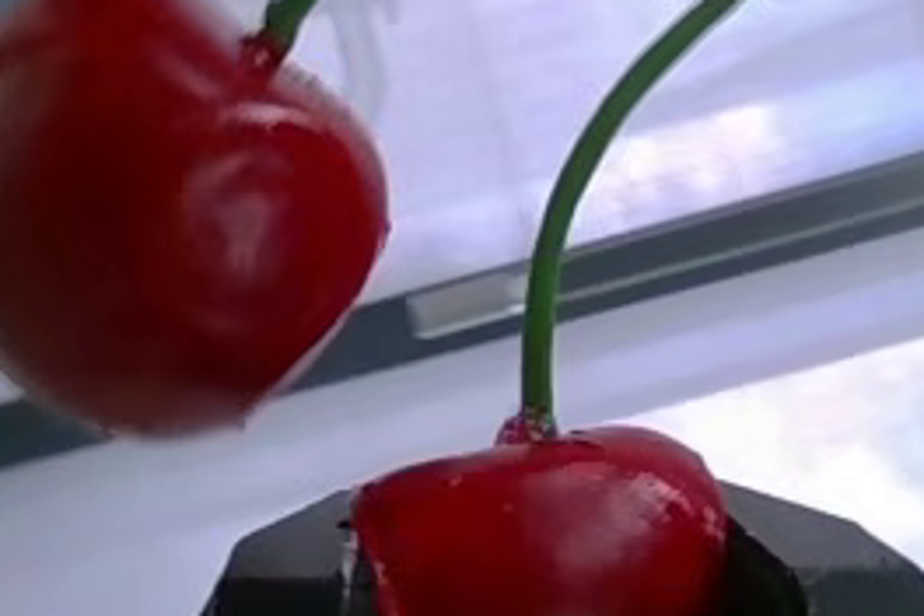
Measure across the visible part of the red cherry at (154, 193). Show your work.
Actual span: about 3.0 cm
Endpoints: (21, 386), (261, 41)
Apparent span = sqrt((261 - 21)^2 + (386 - 41)^2) = 420 px
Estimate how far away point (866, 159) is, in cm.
79.9
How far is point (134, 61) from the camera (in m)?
0.093
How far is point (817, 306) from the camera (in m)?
0.794
